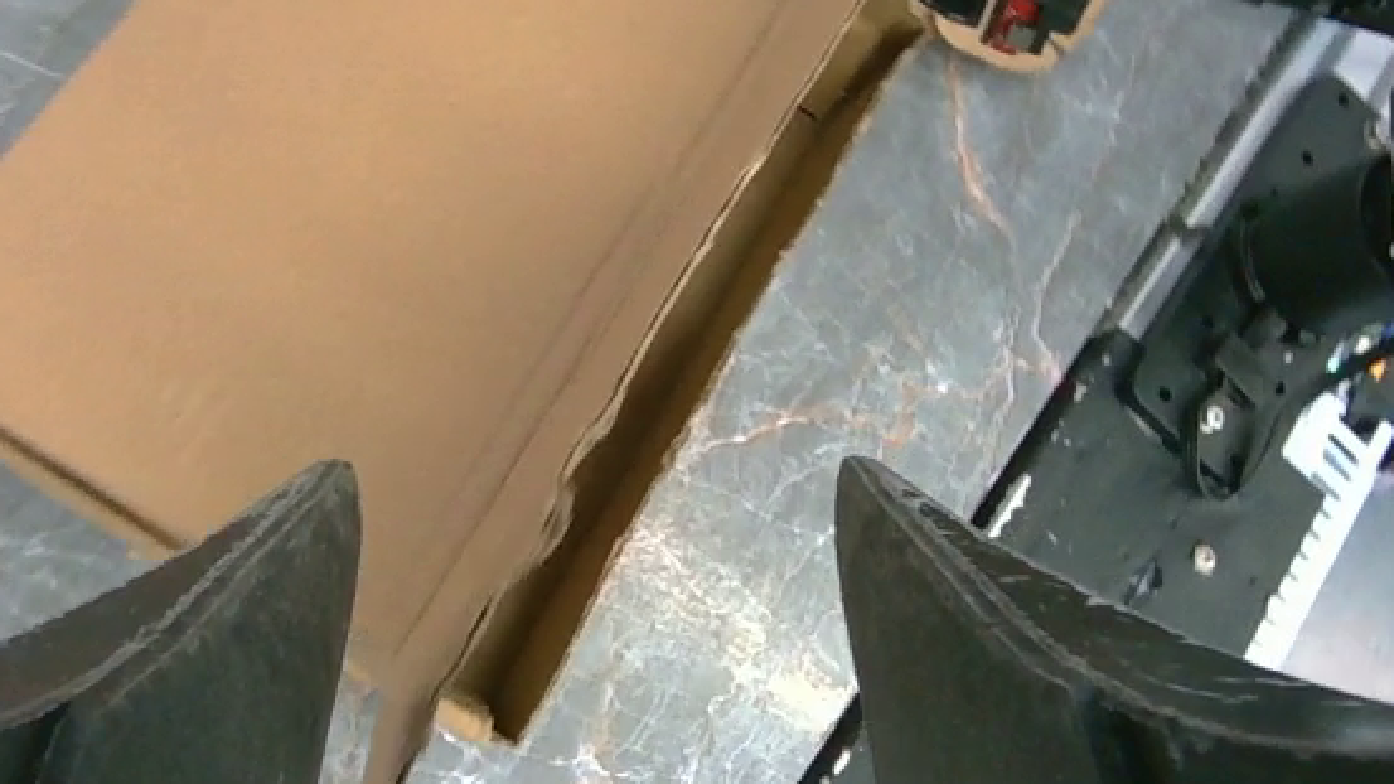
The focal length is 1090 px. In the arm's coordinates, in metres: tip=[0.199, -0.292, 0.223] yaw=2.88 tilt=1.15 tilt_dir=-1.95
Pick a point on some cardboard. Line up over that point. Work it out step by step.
Cardboard: at (349, 223)
Spot straight below the gripper: (443, 562)
Offset right in the image ≈ -0.035 m
Offset up in the image ≈ 0.076 m
Image right, in the arm's axes = (cos(yaw), sin(yaw)) = (cos(2.88), sin(2.88)) = (-0.966, 0.259)
Image up, in the arm's axes = (-sin(yaw), cos(yaw)) = (-0.259, -0.966)
Move = offset right × image right + offset up × image up = -0.035 × (-0.966, 0.259) + 0.076 × (-0.259, -0.966) = (0.014, -0.082) m
New position = tip + move = (0.199, -0.292) + (0.014, -0.082) = (0.213, -0.374) m
Length of the move = √(0.014² + (-0.082)²) = 0.083 m
Lined up to begin with (within 0.02 m)? 0.083 ≥ 0.02, so no
